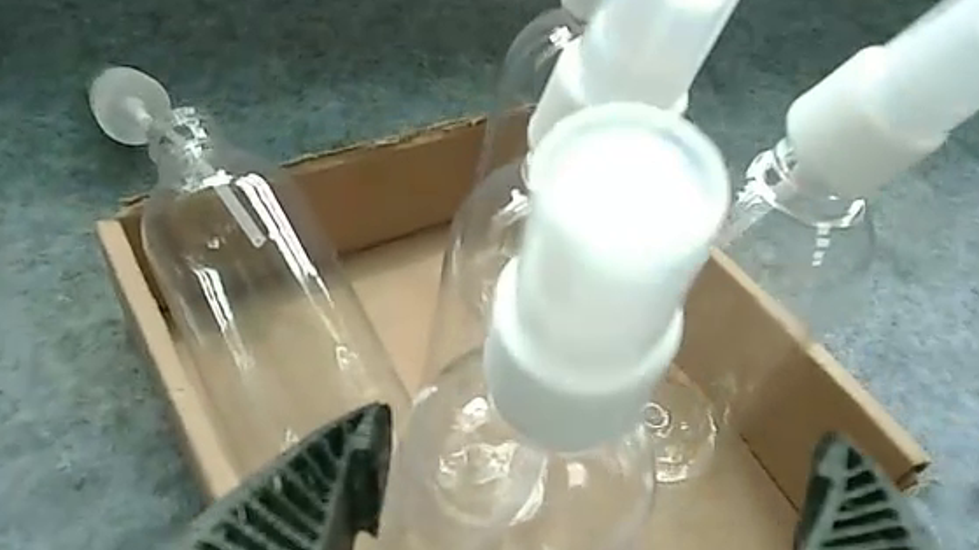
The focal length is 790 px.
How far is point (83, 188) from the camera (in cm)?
26.2
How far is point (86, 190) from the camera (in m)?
0.261
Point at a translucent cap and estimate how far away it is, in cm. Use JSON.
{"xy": [890, 105], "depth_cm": 13.6}
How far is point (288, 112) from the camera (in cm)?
30.6
